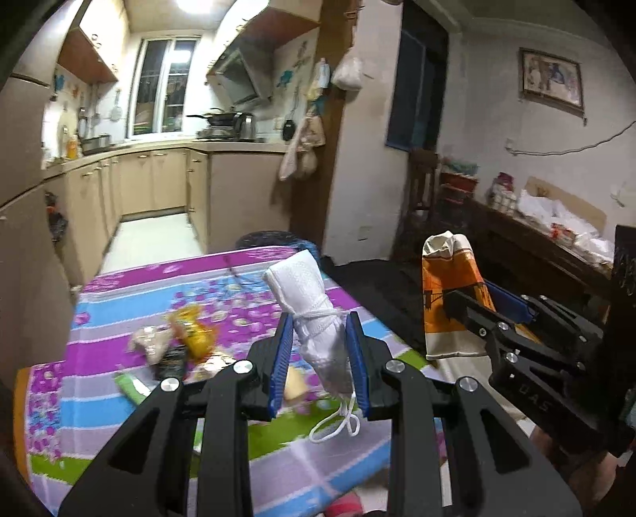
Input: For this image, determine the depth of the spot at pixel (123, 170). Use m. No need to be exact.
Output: 1.79
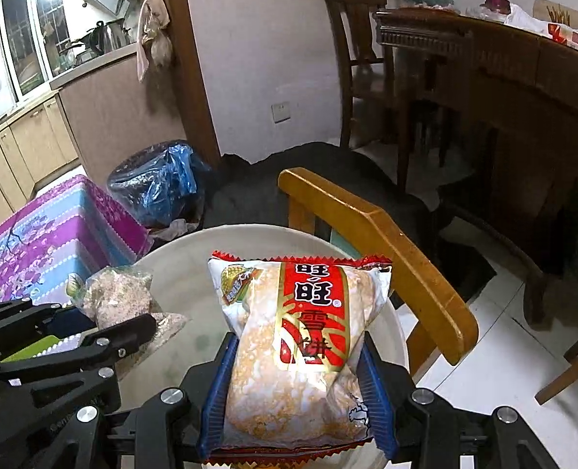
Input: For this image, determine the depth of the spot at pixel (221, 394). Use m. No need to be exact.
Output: 0.08
